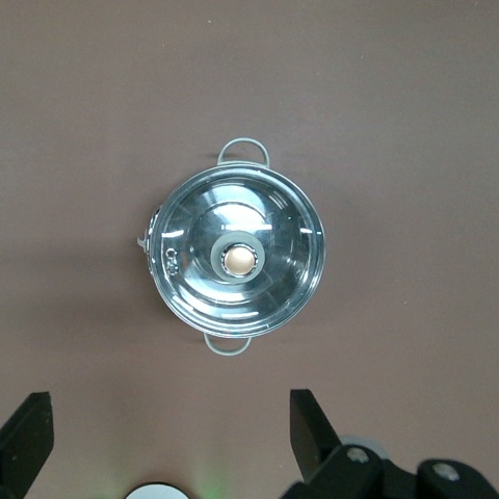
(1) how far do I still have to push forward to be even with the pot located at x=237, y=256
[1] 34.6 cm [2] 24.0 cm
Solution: [1]
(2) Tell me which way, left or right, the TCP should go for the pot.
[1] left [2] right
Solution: [2]
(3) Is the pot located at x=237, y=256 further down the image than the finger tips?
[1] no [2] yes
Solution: [1]
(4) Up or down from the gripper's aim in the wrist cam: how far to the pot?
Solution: Up: 1.3 cm.
